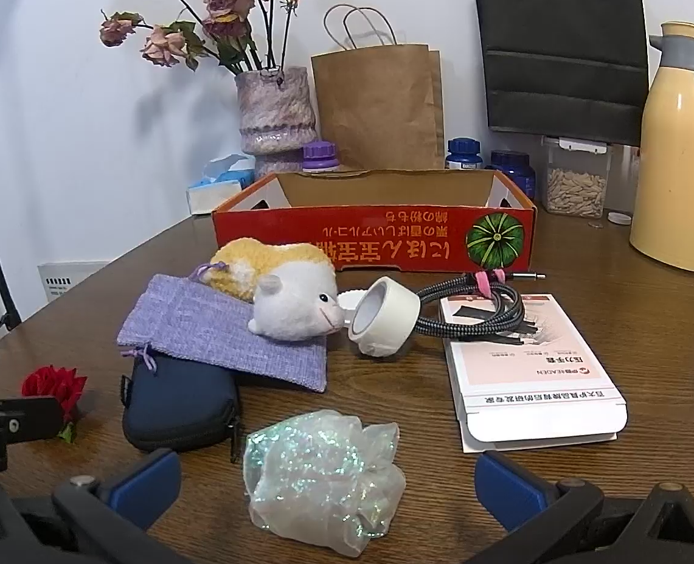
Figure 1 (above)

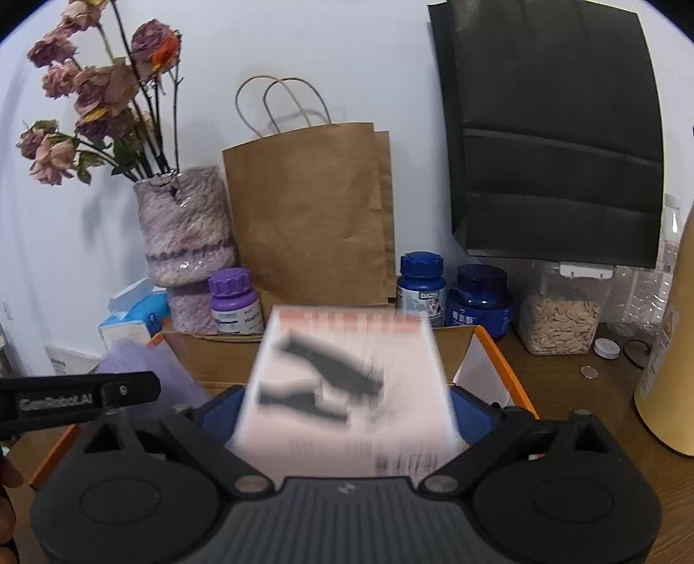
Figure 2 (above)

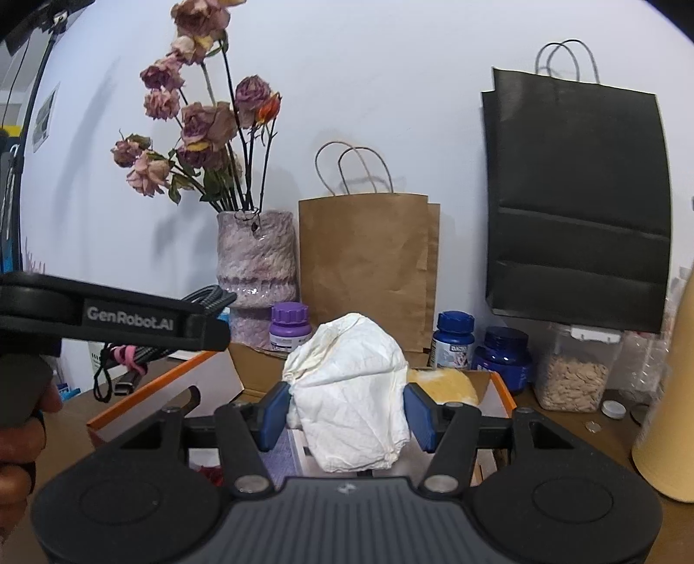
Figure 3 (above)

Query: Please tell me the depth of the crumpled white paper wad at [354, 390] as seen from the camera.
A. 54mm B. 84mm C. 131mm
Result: C
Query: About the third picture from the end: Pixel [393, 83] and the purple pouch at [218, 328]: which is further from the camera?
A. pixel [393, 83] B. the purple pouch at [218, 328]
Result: A
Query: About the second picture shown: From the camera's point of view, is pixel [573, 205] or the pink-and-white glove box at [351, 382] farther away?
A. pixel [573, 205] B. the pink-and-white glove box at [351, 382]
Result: A
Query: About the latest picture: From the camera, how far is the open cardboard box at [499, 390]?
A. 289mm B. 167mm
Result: A
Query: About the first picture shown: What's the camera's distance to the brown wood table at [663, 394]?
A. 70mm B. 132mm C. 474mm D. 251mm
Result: D
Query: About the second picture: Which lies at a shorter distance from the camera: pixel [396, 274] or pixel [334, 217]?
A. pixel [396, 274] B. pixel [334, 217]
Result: B
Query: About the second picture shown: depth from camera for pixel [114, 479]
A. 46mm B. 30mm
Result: A
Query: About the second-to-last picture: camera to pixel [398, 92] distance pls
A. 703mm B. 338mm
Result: B
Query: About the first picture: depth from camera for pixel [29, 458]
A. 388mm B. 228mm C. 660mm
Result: B
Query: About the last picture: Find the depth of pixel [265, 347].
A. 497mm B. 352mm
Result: A
